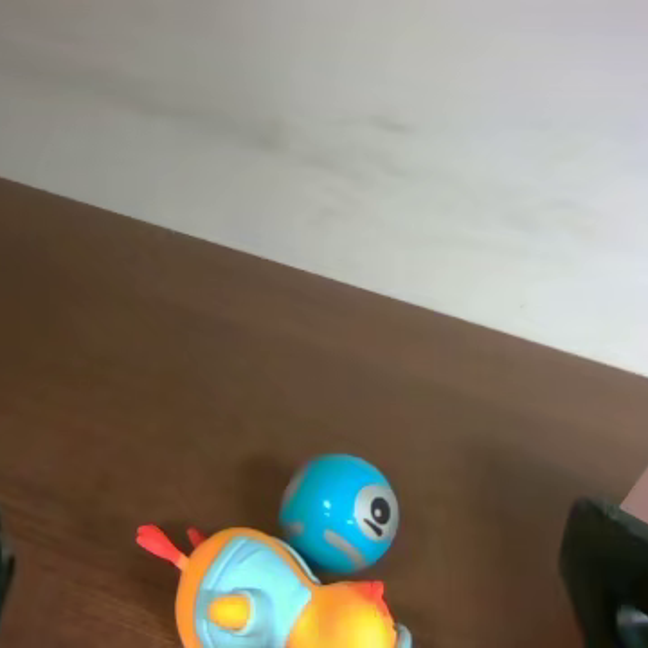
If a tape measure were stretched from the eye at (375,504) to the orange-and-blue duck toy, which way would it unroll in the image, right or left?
left
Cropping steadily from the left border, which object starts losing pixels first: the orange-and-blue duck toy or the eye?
the orange-and-blue duck toy
